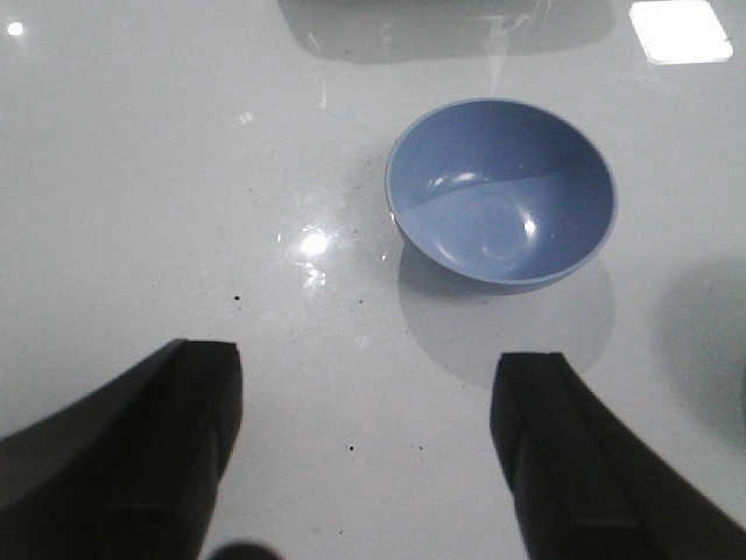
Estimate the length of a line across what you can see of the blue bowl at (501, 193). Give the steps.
Actual size ~ 13.2 cm
Opposite edges: (390, 155), (610, 228)
Size in pixels = sqrt((610 - 390)**2 + (228 - 155)**2) = 232 px
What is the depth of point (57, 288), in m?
0.364
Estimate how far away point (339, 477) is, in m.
0.309
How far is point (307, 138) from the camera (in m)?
0.425
